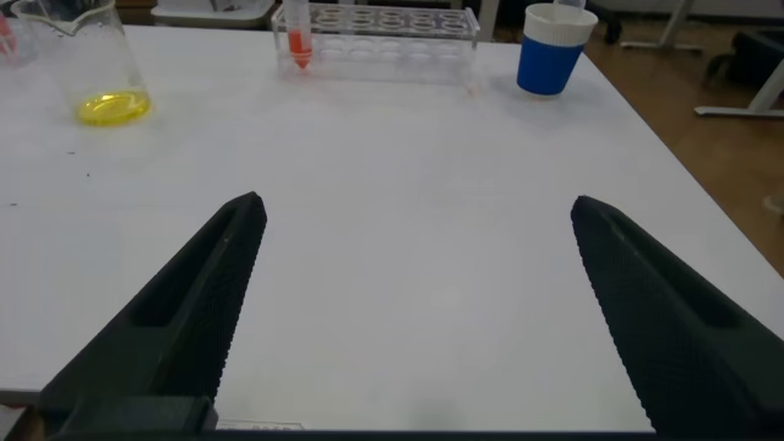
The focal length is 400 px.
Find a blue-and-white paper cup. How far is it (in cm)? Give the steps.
Position in the image: (556, 36)
Edge pixels: (522, 46), (579, 53)
Apparent size = √((579 - 522)² + (53 - 46)²) = 57 px
Physical size ≈ 6.4 cm
Depth = focal length · physical size / apparent size = 400 · 6.4 / 57 = 44.9 cm
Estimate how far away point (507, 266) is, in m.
0.297
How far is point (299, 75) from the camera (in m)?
0.516
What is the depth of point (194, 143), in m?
0.397
